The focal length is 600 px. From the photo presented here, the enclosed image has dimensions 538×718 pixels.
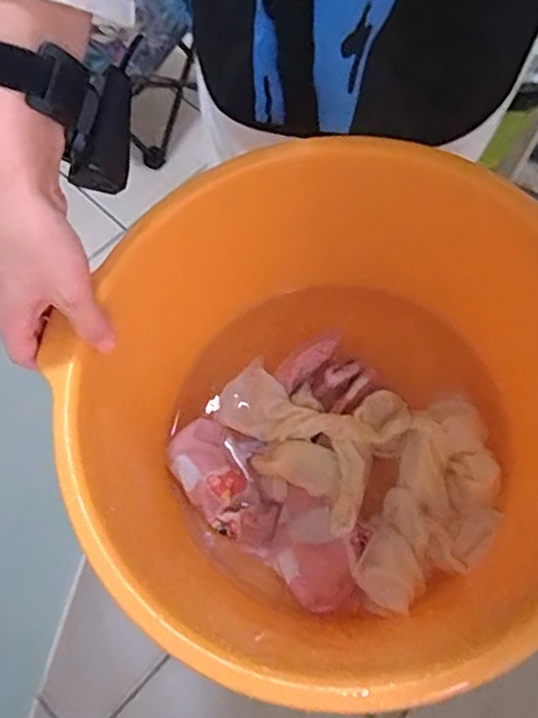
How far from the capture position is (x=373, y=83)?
0.53 meters

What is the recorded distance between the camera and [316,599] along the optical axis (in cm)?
46.5

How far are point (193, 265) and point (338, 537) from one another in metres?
0.27

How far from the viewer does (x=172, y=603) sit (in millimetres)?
349

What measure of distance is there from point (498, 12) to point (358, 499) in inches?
16.62

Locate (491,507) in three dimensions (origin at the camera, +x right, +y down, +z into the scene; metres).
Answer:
(0.189, 0.126, 0.495)

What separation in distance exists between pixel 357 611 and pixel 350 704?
0.18m

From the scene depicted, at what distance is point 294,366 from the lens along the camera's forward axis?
21.43 inches

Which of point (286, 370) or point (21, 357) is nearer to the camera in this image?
point (21, 357)

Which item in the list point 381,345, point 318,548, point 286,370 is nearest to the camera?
point 318,548

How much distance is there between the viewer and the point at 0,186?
12.26 inches

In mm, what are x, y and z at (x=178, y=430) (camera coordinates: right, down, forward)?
(-79, 63, 530)

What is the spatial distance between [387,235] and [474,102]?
17.0 centimetres

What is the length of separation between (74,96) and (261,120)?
0.805 feet

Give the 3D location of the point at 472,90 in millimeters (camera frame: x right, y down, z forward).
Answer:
(185, -243, 533)

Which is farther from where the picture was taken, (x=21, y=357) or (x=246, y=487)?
(x=246, y=487)

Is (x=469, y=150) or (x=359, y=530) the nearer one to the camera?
(x=359, y=530)

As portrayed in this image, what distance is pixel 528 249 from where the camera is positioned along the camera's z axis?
40.0 cm

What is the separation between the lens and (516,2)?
480 mm

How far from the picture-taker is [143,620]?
336 mm

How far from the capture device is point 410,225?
1.542 ft

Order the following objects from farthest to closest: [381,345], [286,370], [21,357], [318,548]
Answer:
[381,345], [286,370], [318,548], [21,357]

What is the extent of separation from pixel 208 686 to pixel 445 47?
851mm
